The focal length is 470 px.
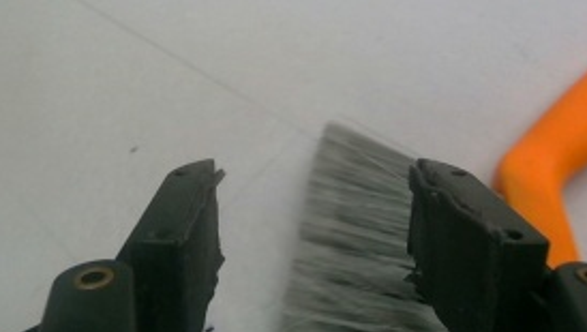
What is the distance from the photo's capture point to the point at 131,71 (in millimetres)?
218

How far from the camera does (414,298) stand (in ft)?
0.483

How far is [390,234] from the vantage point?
16.1 centimetres

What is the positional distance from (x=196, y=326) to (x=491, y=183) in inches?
4.99

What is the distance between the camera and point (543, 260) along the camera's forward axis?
0.231ft

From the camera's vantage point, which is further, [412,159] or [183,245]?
[412,159]

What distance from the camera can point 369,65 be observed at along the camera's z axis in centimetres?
20.6

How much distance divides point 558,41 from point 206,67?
153mm

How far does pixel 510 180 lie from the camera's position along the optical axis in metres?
0.159

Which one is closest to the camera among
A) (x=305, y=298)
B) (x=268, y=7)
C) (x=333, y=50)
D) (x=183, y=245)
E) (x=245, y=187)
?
(x=183, y=245)

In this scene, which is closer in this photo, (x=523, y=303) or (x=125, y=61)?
(x=523, y=303)

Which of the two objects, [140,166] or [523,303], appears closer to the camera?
[523,303]

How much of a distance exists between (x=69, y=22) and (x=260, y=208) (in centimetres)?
16.1

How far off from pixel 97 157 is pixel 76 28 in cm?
9.2

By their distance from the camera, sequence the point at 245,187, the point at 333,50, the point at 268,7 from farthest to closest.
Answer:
the point at 268,7 > the point at 333,50 > the point at 245,187

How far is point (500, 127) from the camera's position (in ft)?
0.594

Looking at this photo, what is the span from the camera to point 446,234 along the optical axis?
0.085m

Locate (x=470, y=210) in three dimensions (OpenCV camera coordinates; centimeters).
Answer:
(3.0, 0.8, 8.0)

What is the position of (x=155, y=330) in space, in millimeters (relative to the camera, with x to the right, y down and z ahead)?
(-22, 26, 73)

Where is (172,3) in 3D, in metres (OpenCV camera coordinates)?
(-0.065, -0.087, 0.246)

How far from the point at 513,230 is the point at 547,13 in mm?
178

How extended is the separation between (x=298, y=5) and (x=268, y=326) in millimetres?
158

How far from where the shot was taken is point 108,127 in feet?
0.656
